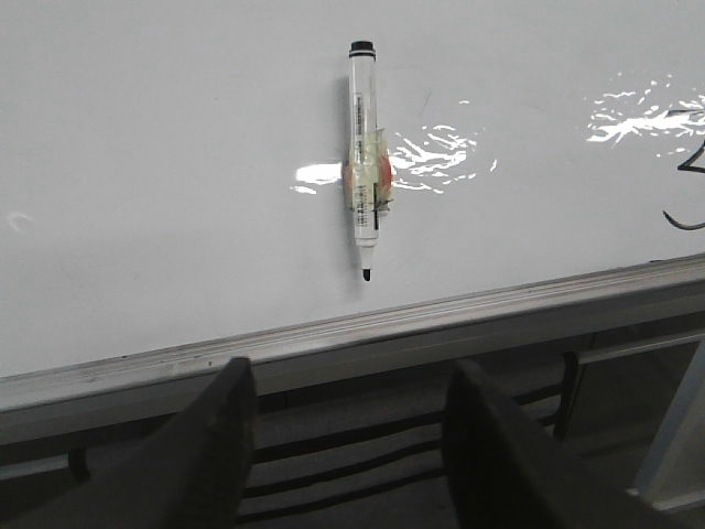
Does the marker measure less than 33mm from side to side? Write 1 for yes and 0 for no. 1
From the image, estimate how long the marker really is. 135mm.
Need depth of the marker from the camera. 307mm.
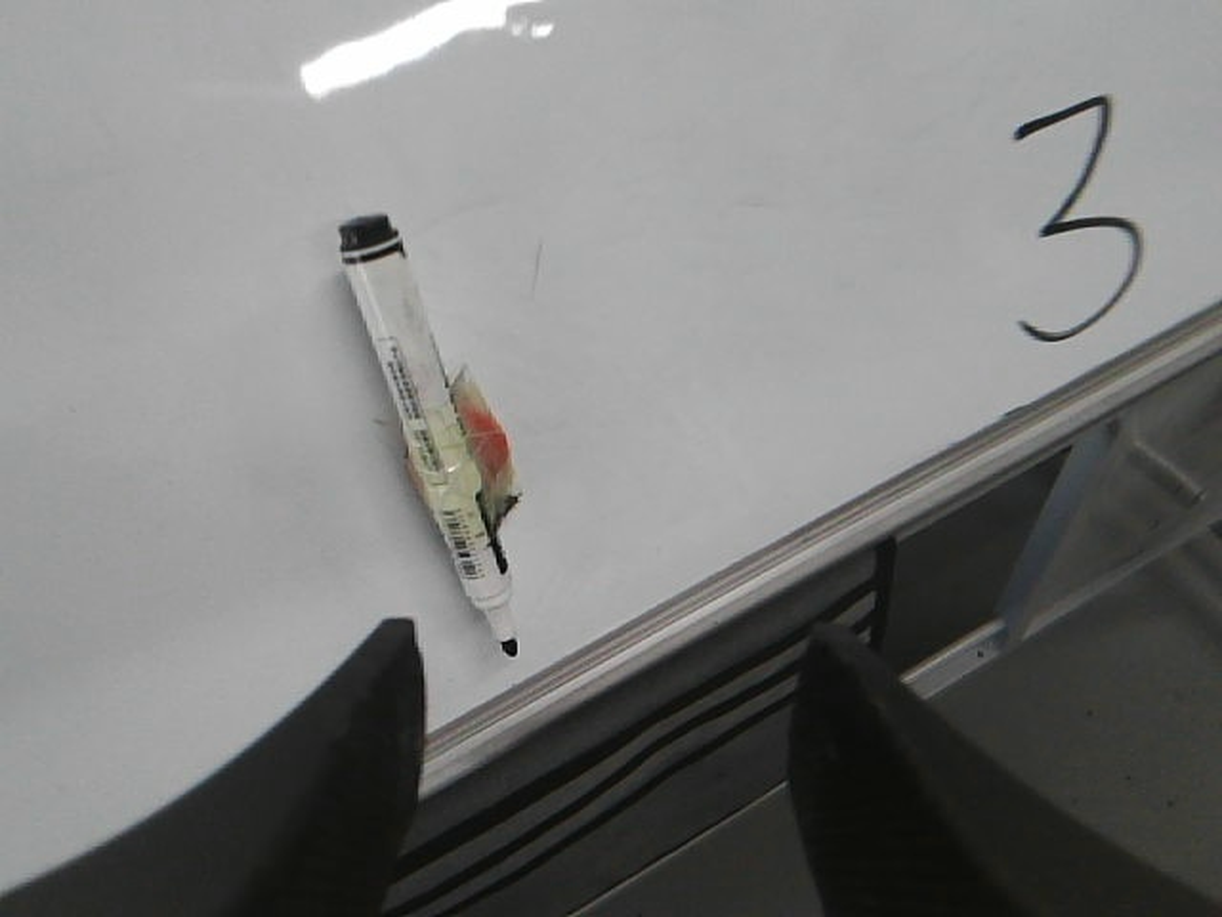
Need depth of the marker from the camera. 232mm.
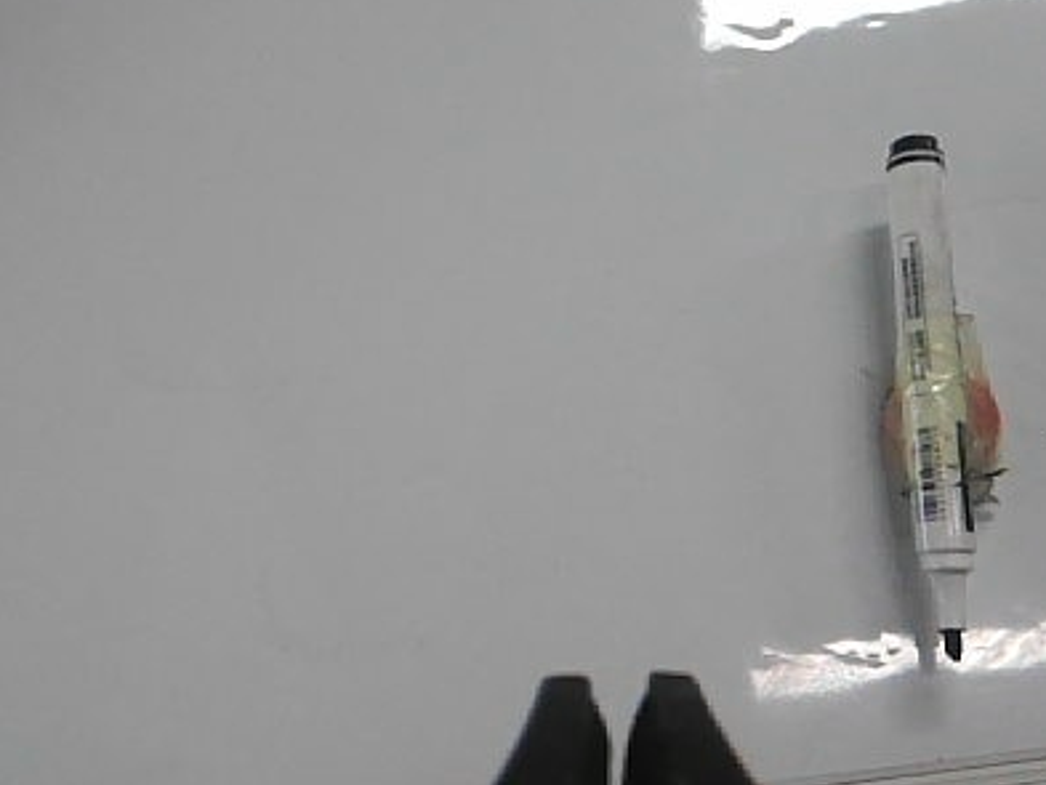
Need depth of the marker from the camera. 331mm.
